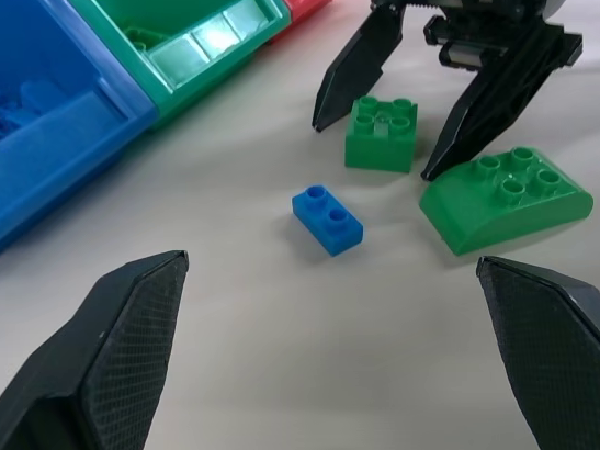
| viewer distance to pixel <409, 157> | 19.9 cm |
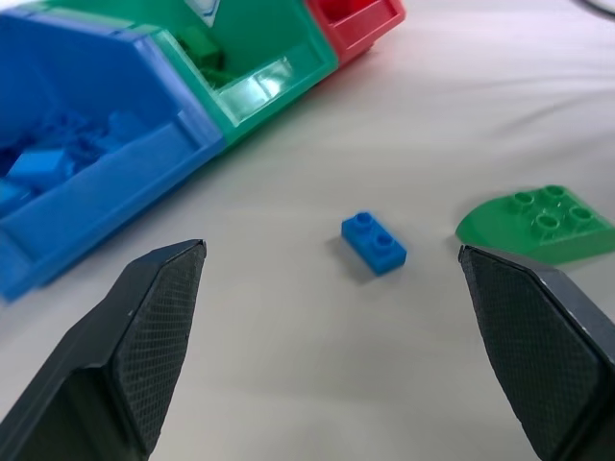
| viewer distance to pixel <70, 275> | 17.7 cm |
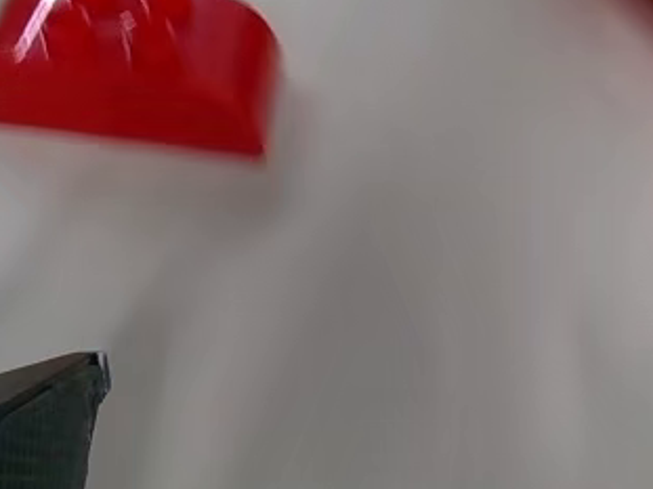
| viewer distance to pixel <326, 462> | 13.0 cm |
